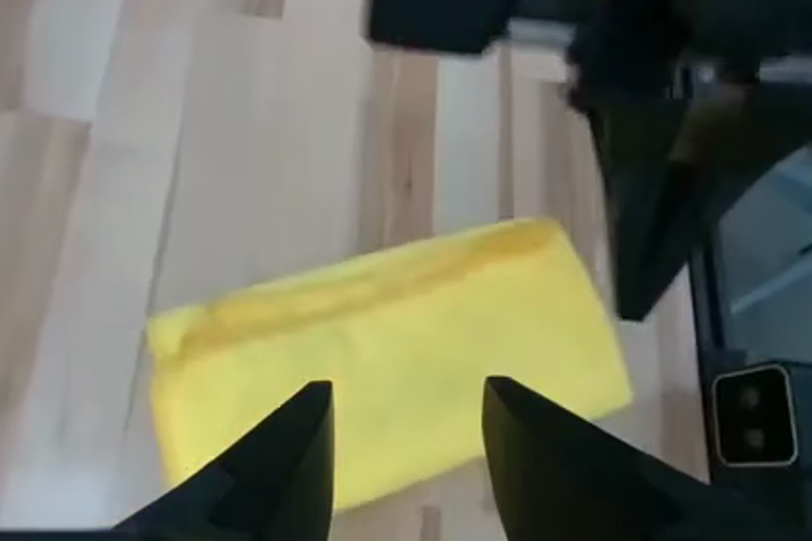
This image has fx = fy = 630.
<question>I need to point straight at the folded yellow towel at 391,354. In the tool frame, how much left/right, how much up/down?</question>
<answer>0.8 centimeters to the right, then 6.2 centimeters down</answer>
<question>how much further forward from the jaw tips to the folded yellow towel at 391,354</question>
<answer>15.5 centimeters</answer>
